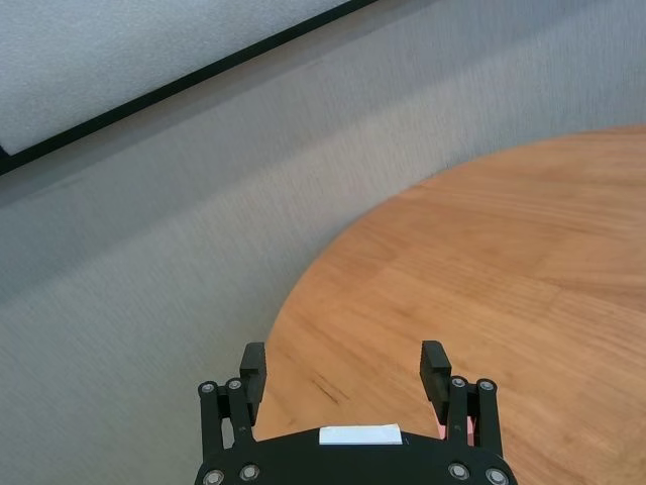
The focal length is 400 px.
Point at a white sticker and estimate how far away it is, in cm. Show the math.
Pixel: (361, 434)
Edge pixels: (319, 436), (400, 433)
Size in pixels = √((400 - 319)² + (436 - 433)²) = 81 px
True size ≈ 2.2 cm
Distance from the camera = focal length × true size / size in pixels = 400 × 2.2 / 81 = 10.9 cm
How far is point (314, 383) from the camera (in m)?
0.34
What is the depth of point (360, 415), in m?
0.30
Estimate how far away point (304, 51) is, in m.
0.45
